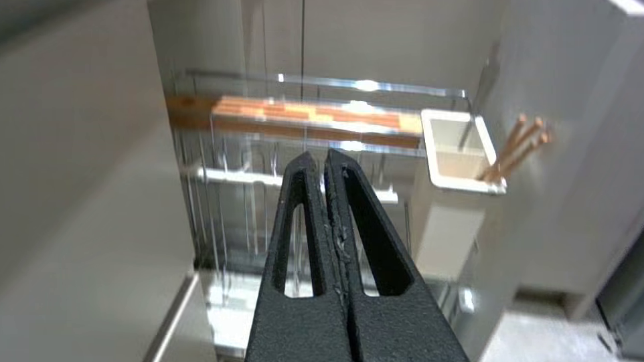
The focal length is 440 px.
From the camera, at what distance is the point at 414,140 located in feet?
1.862

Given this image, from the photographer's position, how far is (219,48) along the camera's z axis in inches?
26.83

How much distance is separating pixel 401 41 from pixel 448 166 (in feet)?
0.920

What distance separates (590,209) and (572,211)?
0.027 m

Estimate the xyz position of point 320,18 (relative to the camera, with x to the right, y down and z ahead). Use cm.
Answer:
(-0.5, -25.6, 70.0)

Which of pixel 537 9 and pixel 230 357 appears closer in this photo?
pixel 537 9

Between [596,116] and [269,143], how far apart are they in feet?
1.234

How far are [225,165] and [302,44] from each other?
264 mm

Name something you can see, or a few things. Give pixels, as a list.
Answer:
- pull-out dish rack (320,150)

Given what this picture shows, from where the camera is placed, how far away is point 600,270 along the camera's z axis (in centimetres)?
90.5

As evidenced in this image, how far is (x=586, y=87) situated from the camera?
358 millimetres

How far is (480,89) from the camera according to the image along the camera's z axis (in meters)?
0.711

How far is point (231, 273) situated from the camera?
0.841 metres

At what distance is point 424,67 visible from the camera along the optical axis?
724 millimetres

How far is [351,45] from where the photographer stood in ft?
2.362

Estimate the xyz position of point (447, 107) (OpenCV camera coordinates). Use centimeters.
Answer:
(20.6, -12.1, 75.0)

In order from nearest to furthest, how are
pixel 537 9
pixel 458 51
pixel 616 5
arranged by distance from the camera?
pixel 616 5 → pixel 537 9 → pixel 458 51

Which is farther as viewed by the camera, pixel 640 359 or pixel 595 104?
pixel 640 359
